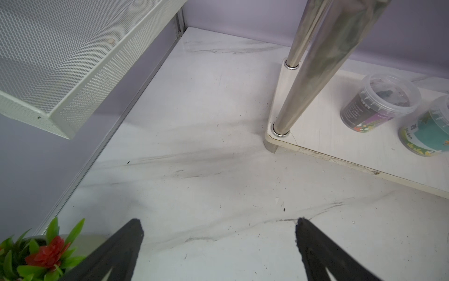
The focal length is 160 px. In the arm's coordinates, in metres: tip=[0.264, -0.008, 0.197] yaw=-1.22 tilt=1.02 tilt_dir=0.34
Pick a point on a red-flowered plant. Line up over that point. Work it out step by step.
Red-flowered plant: pixel (44, 253)
Where the gripper would land: (219, 236)
Gap right in the picture ≈ -0.163 m
Gap up in the picture ≈ -0.015 m
Picture right, in the arm's axes = (cos(yaw), sin(yaw)) = (cos(-1.22), sin(-1.22)) = (0.344, -0.939)
Picture up, in the arm's axes = (-sin(yaw), cos(yaw)) = (0.939, 0.344)
Move = gap right × picture right + gap up × picture up = -0.163 × (0.344, -0.939) + (-0.015) × (0.939, 0.344) = (-0.070, 0.148) m
Target = tip + move = (0.264, -0.008) + (-0.070, 0.148) = (0.194, 0.140) m
Length of the move = √((-0.070)² + 0.148²) = 0.164 m
Lined up already (within 0.02 m)? 0.164 ≥ 0.02, so no
